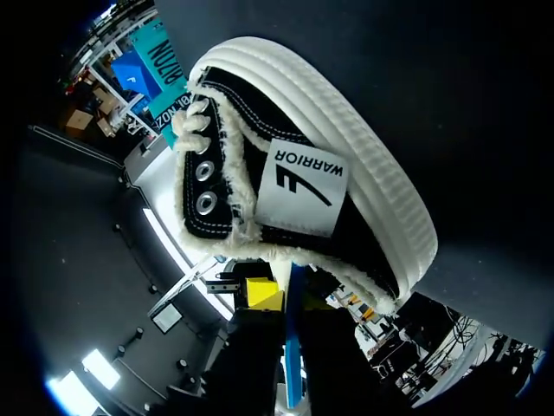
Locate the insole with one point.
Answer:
(294, 363)

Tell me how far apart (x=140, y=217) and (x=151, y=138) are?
1595 mm

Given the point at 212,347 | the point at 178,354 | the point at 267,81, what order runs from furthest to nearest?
the point at 212,347 → the point at 178,354 → the point at 267,81

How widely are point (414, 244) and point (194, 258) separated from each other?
3570 mm

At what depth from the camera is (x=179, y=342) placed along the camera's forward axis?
2322 millimetres

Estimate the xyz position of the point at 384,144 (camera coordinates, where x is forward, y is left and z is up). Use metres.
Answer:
(0.078, -0.049, 0.039)

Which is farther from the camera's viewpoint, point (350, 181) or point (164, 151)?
point (164, 151)

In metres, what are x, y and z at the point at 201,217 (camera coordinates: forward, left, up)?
(0.080, 0.042, 0.002)

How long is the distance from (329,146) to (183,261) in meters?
3.620

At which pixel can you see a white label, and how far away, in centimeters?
(303,186), 7.8 centimeters

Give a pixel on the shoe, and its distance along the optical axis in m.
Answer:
(363,190), 0.078 m

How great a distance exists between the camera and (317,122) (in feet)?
0.248

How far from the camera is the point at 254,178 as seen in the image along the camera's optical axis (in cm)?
8.2

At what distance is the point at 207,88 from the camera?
8.3 cm

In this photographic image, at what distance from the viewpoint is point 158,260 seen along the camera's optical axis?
2.848 metres

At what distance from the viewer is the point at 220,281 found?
0.207 m

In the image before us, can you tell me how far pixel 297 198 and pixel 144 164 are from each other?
13.455 ft

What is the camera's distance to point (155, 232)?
2.860 meters

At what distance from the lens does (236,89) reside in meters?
0.081

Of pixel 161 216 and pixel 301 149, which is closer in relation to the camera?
pixel 301 149
